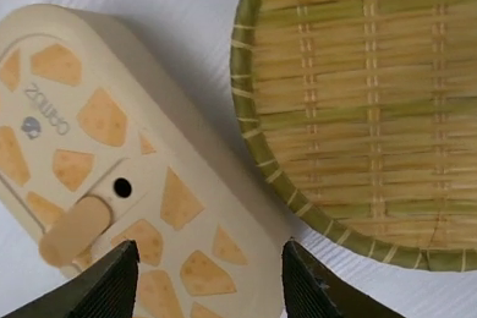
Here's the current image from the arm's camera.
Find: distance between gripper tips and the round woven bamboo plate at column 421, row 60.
About 12.9 cm
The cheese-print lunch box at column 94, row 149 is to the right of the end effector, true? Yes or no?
No
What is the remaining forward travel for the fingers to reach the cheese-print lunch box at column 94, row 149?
About 7.2 cm
